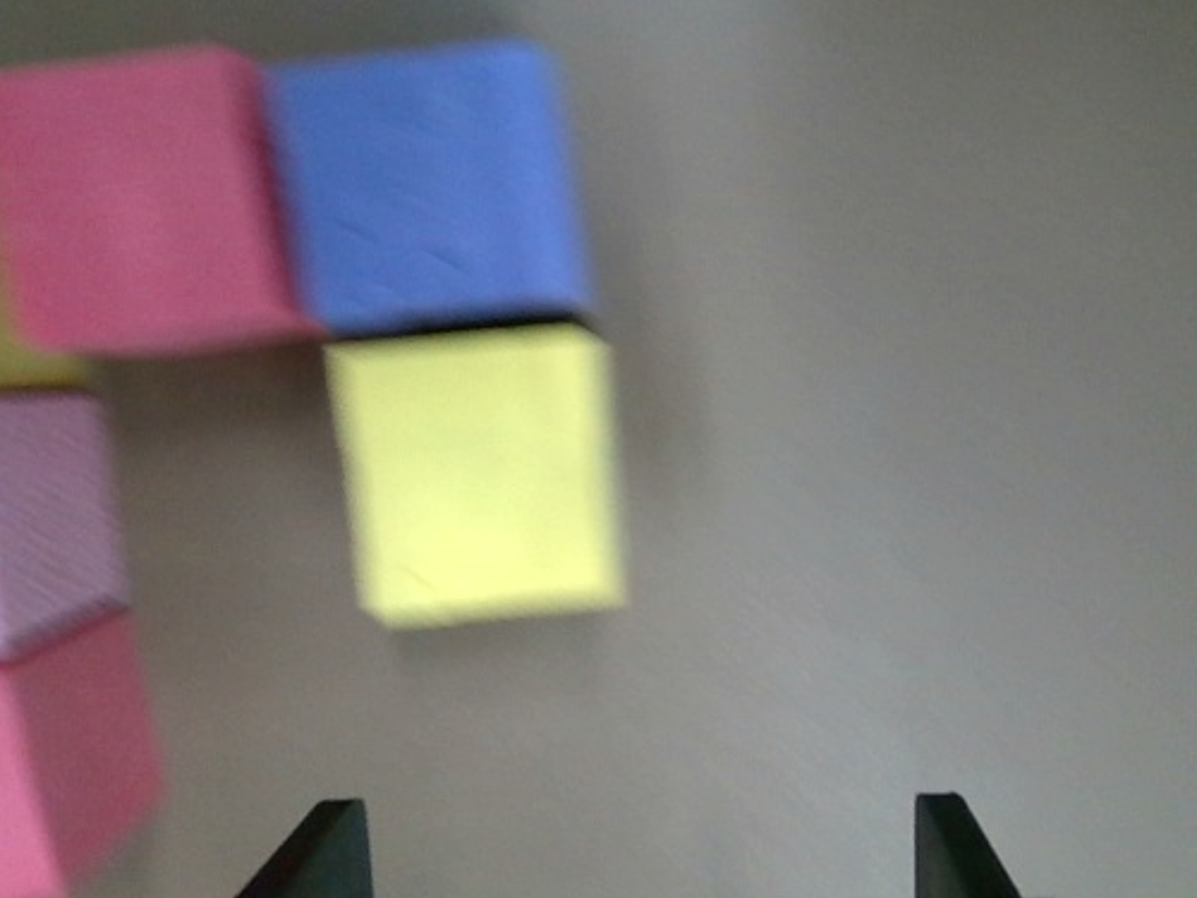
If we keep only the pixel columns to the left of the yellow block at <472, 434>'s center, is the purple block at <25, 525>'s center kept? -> Yes
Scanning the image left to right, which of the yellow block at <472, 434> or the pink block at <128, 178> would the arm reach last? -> The yellow block
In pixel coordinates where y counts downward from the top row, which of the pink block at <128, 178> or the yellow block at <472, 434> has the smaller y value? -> The pink block
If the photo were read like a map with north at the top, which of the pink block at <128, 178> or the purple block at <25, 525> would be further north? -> The pink block
